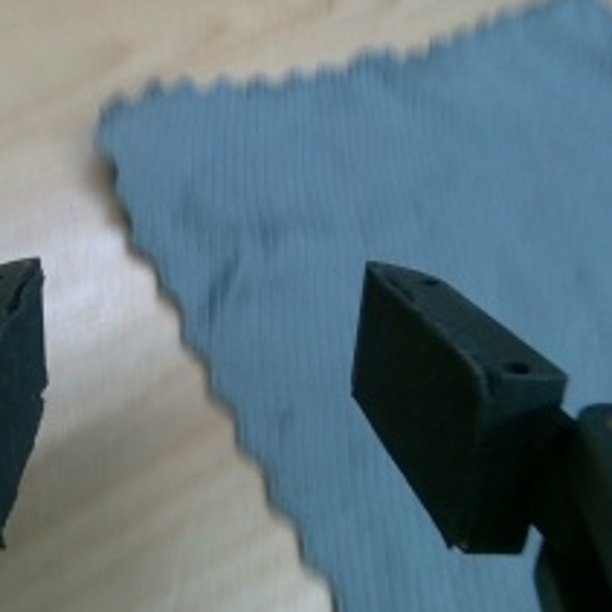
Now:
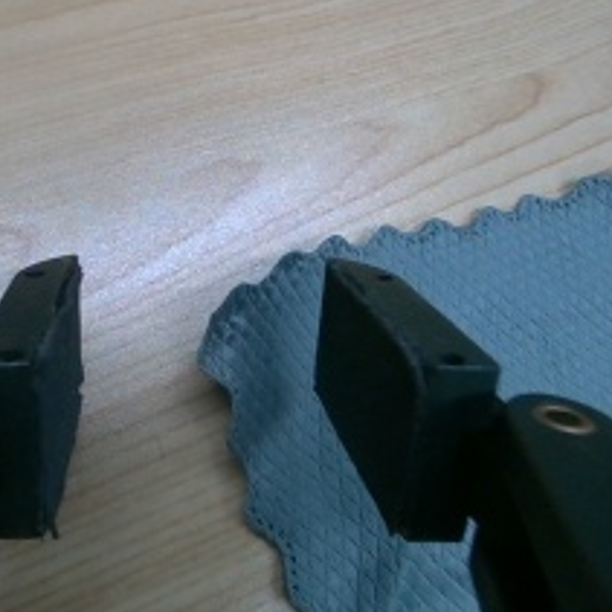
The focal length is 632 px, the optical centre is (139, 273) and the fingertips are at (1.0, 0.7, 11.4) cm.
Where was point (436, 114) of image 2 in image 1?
[257, 11]
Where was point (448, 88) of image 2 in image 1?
out of view
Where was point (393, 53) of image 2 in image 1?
out of view
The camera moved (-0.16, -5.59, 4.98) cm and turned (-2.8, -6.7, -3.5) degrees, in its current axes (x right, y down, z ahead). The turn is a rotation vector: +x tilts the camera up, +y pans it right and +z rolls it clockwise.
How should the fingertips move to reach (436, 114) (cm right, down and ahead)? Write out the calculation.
Same point in image 1: (257, 11)
Lens distortion: small
With the camera's turn undone = (257, 11) rotated by (2.8, 6.7, 3.5) degrees = (357, -24)
Disparity in y = -24 − 114 = -138 px
Pixels from centre = -24 − 273 = -297 px
Depth = (focal length × move down − pixels from centre × move ahead) ÷ disparity = (632 × (-5.59) − (-297) × 4.98) ÷ (-138) = (-3532.88 − (-1479.06)) ÷ (-138) = -2053.82 ÷ (-138) = 14.9 cm
Right of the camera = (x − centre x) × depth ÷ focal length = (436 − 139) × 14.9 ÷ 632 = 7.0 cm
Down from the camera = (y − centre y) × depth ÷ focal length = (114 − 273) × 14.9 ÷ 632 = -3.7 cm
From the fingertips = (right, down, depth) − fingertips = (7.0, -3.7, 14.9) − (1.0, 0.7, 11.4) = (6.0, -4.4, 3.5) cm
Between the fingers? no
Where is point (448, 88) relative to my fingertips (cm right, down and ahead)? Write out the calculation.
Same point in image 1: out of view, so can't triangulate
Depth ≈ 15.3 cm
Right of the camera = (x − centre x) × depth ÷ focal length = (448 − 139) × 15.3 ÷ 632 = 7.5 cm
Down from the camera = (y − centre y) × depth ÷ focal length = (88 − 273) × 15.3 ÷ 632 = -4.5 cm
From the fingertips = (right, down, depth) − fingertips = (7.5, -4.5, 15.3) − (1.0, 0.7, 11.4) = (6.5, -5.2, 3.9) cm
Between the fingers? no
